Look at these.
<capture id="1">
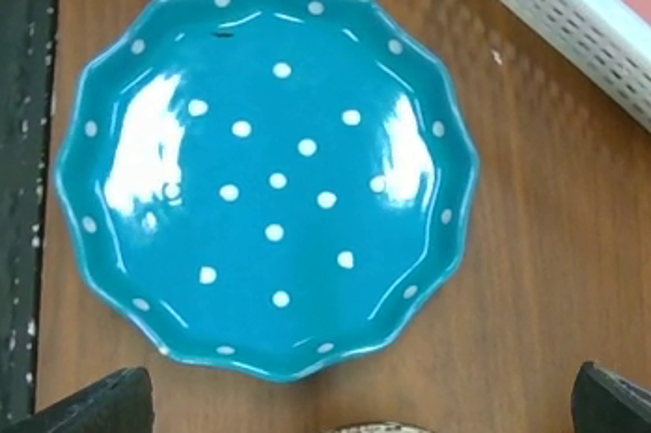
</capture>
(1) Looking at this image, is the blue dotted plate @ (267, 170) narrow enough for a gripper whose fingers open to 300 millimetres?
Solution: yes
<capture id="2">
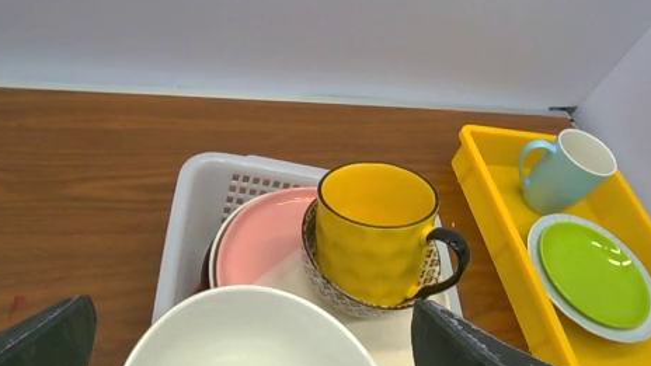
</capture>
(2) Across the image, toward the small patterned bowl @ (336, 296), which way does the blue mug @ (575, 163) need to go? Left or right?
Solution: left
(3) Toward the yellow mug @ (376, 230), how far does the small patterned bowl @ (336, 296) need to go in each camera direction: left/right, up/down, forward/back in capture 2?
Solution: 25 millimetres right, 49 millimetres up and 29 millimetres back
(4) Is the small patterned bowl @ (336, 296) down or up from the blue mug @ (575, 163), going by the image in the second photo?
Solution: down
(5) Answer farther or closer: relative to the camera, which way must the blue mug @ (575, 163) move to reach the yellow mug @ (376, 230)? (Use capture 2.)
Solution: closer
